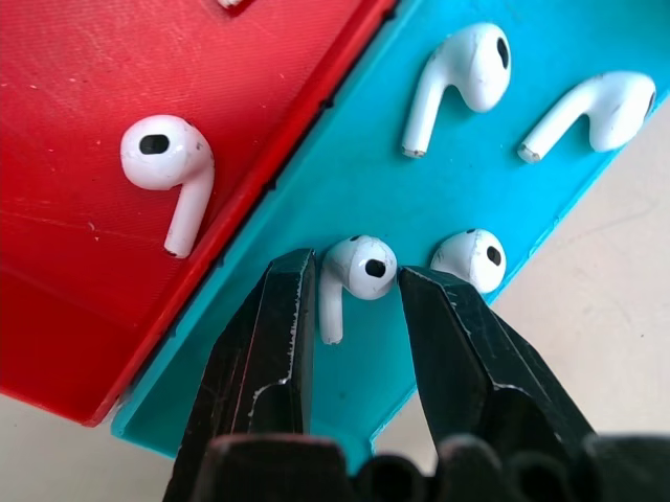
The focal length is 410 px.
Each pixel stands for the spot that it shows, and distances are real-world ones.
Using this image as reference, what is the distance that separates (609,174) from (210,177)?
3.99 inches

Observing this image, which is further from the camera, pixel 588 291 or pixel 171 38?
pixel 588 291

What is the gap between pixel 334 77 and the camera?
0.215 ft

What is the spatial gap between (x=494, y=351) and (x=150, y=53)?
8.5 cm

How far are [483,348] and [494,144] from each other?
2.23 inches

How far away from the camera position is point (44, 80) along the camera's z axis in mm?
80

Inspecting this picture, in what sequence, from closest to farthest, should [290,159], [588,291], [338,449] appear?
1. [338,449]
2. [290,159]
3. [588,291]

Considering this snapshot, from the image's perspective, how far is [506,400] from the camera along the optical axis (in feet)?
0.199

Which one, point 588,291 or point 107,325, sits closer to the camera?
point 107,325

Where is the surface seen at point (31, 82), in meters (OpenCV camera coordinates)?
(-0.058, -0.033, 0.080)

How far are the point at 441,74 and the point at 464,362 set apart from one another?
6.0cm

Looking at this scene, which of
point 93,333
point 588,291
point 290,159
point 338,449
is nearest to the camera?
point 338,449

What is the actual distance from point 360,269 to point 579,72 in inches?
2.78

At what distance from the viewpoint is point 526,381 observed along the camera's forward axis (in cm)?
6.1

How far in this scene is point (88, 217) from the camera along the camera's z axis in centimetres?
9.1

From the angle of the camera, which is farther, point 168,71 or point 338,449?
point 168,71

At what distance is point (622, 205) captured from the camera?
11.2 cm

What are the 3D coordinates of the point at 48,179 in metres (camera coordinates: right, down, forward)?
(-0.060, -0.015, 0.087)

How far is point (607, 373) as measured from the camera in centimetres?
12.9

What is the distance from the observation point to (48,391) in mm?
76

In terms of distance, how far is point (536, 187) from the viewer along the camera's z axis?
4.18 inches

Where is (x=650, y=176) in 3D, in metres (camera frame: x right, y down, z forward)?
(0.086, -0.020, 0.110)

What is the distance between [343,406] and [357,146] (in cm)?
6.9
